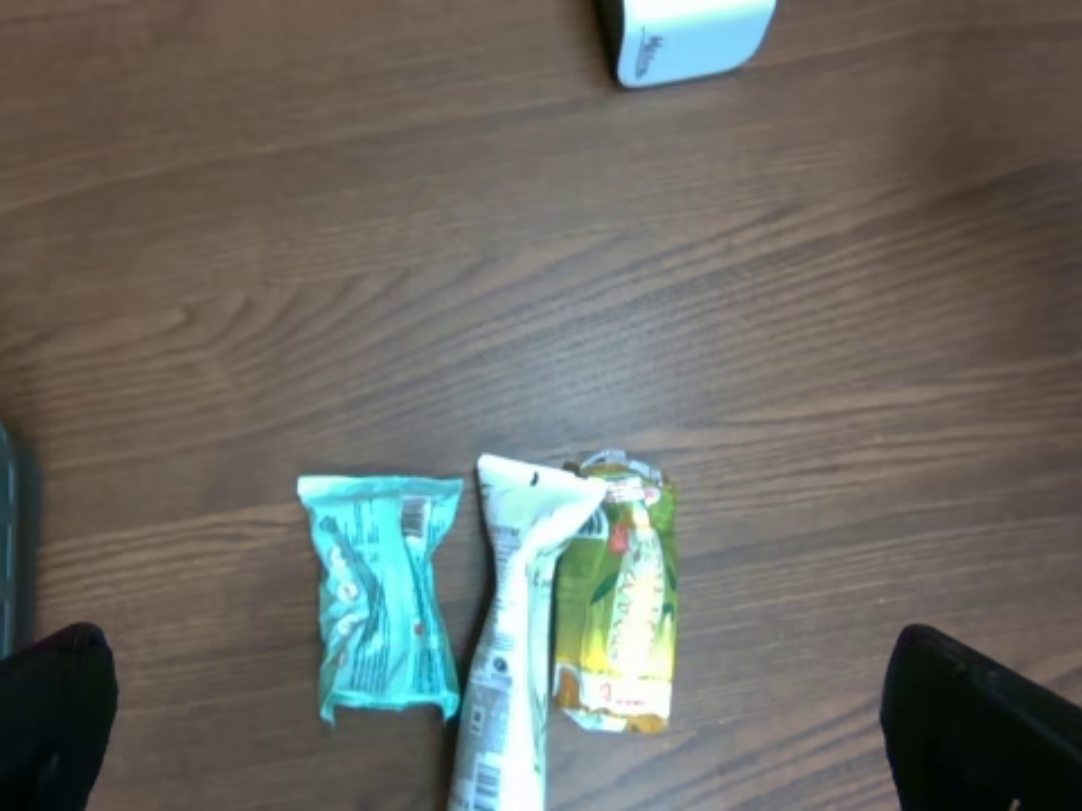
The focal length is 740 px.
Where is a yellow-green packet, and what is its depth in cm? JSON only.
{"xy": [621, 559], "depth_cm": 36.5}
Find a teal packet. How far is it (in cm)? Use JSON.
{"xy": [379, 517], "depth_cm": 37.9}
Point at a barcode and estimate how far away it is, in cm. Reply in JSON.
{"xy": [485, 778], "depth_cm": 34.2}
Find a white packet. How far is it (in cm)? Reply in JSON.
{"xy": [539, 503], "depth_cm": 36.3}
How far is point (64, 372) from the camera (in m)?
0.421
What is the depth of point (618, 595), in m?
0.363
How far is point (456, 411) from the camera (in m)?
0.420
